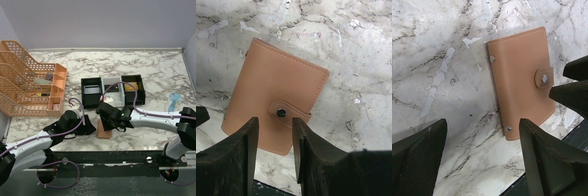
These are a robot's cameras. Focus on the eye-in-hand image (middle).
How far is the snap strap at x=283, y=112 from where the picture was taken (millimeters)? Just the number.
176

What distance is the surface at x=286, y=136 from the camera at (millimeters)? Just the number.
184

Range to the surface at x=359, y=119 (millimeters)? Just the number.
191

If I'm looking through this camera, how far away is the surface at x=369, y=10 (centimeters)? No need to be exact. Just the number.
15

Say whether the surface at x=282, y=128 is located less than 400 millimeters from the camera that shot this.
Yes

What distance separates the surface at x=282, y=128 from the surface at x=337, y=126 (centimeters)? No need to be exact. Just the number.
6

